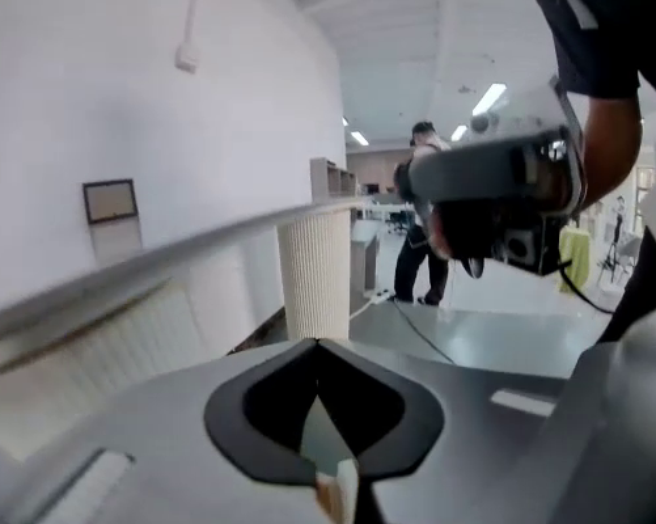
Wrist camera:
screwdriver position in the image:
screwdriver not found
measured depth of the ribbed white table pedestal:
719 mm
